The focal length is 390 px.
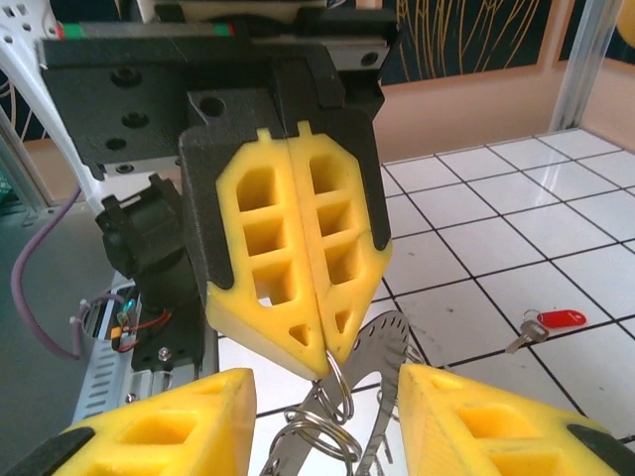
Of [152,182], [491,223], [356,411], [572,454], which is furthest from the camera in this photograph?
[491,223]

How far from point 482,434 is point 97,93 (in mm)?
110

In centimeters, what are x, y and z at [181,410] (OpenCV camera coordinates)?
(-2.5, 3.0, 7.1)

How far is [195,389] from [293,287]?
3.3 cm

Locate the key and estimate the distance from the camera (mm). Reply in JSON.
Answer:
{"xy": [551, 320], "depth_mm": 396}

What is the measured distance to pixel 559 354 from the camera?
1.208 feet

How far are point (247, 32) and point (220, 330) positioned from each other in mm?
83

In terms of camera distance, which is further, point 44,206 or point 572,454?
point 44,206

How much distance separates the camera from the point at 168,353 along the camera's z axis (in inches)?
15.50

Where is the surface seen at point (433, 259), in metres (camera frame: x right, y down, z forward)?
(0.145, 0.021, 0.489)

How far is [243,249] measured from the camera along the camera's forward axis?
0.09 metres

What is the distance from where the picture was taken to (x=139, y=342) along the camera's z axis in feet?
1.34

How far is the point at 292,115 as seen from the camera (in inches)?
3.93

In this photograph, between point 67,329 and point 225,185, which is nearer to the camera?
point 225,185

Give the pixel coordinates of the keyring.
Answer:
(347, 400)

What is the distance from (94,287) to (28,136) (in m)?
0.31

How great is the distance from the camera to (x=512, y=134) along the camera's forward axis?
799 mm

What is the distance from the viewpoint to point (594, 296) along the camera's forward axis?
42.0 centimetres

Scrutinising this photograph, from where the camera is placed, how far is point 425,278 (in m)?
0.46
